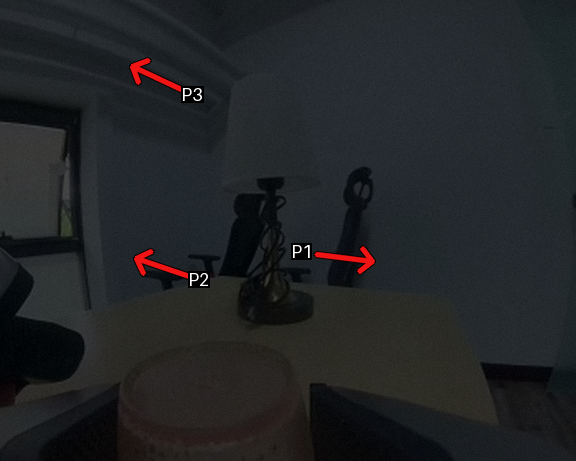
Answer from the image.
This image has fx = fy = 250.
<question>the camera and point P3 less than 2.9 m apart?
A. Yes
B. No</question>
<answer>A.</answer>
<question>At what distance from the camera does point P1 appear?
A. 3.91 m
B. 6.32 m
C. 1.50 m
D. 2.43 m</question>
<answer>C.</answer>
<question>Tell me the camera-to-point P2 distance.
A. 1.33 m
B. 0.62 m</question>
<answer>A.</answer>
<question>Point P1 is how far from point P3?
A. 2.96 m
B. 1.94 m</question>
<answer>B.</answer>
